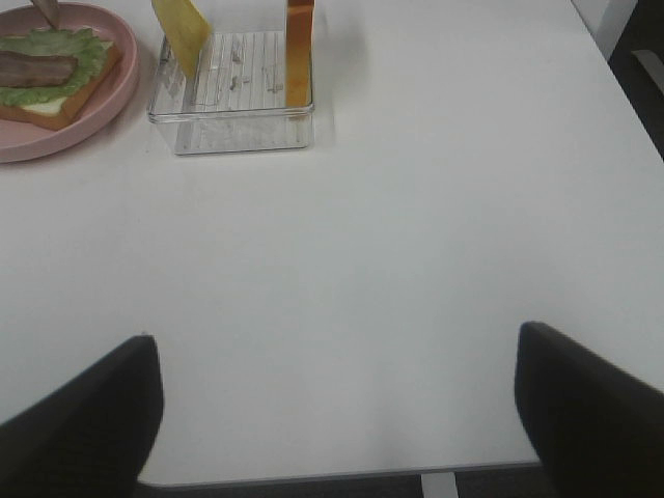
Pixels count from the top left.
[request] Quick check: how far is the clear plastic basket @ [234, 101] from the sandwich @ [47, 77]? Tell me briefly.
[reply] The distance is about 6.4 in.
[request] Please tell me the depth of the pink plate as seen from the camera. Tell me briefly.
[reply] That's 17.7 in.
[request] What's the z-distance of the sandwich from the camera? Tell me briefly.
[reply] 18.1 in from the camera.
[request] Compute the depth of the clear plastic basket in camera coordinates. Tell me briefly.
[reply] Around 19.0 in.
